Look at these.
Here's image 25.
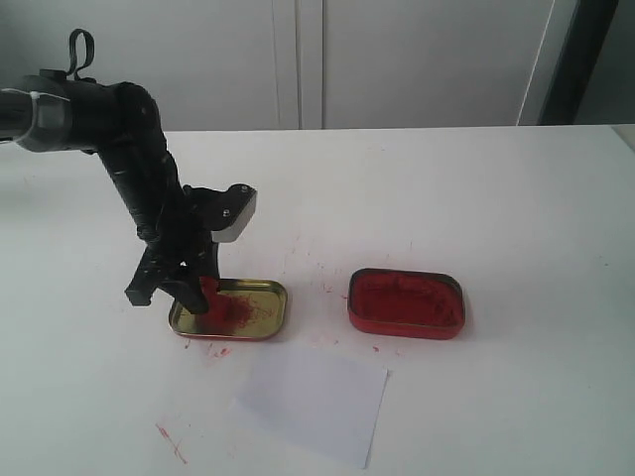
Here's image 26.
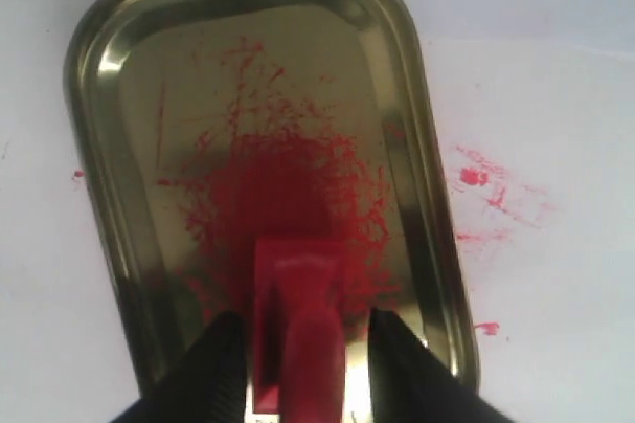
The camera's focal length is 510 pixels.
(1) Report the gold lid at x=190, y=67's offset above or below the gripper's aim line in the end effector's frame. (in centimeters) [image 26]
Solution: Moving 6.0 centimetres up aligns it.
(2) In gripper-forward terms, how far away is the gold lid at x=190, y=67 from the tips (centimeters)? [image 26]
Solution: About 3.6 centimetres, forward only.
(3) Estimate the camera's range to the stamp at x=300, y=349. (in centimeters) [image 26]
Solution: It's 9.8 centimetres away.
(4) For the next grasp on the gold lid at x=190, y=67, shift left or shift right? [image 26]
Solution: Should be left.
